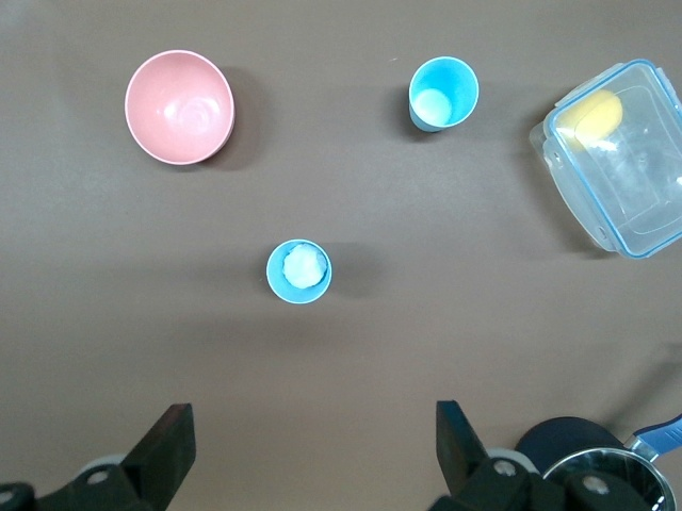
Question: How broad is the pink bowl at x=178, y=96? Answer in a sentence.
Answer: From the image, the width of the pink bowl at x=178, y=96 is estimated at 13.0 cm.

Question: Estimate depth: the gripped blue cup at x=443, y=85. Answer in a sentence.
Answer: The gripped blue cup at x=443, y=85 has a depth from the camera of 51.4 cm.

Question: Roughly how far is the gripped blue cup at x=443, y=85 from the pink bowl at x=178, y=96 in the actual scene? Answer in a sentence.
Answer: Taking depth into account, the gripped blue cup at x=443, y=85 and the pink bowl at x=178, y=96 are 33.9 cm apart.

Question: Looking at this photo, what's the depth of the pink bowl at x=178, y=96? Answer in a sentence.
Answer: Seen from the camera, the pink bowl at x=178, y=96 lies at a depth of 52.9 cm.

